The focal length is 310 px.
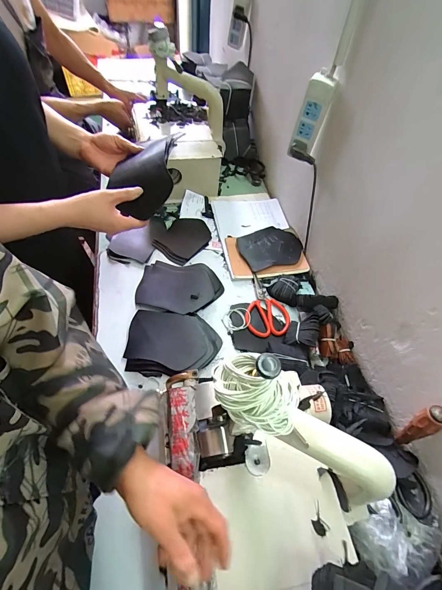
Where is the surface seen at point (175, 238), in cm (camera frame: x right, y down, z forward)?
(-12.4, -15.2, 83.3)

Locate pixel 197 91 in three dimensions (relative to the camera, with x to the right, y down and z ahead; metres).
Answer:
(-0.063, -0.546, 0.825)

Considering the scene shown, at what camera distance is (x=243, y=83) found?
36.42 inches

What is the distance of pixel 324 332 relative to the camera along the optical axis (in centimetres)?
66.3

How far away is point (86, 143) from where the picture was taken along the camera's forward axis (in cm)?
61.0

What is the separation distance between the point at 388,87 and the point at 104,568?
863mm

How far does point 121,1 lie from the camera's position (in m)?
2.100

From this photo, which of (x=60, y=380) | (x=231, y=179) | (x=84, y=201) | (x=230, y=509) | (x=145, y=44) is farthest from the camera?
(x=145, y=44)

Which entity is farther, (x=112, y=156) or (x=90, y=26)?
(x=90, y=26)

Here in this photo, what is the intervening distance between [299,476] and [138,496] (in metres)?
0.231

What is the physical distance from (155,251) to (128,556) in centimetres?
60.6

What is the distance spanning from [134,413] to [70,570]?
8.95 inches

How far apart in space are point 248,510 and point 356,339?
404mm

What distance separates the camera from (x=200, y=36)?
195.5cm

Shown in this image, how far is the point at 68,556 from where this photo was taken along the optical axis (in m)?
0.372

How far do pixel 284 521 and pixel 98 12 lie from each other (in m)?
2.963

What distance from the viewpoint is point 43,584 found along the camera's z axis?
332mm

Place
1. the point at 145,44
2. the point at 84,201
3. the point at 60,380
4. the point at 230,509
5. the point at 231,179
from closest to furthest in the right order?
the point at 60,380 → the point at 230,509 → the point at 84,201 → the point at 231,179 → the point at 145,44

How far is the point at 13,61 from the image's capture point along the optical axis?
0.474 meters

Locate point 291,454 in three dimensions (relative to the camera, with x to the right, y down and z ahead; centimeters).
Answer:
(10.0, 22.5, 43.4)

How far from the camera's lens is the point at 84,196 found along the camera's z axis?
487 mm

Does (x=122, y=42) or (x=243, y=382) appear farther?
(x=122, y=42)

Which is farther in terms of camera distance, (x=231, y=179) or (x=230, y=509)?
(x=231, y=179)
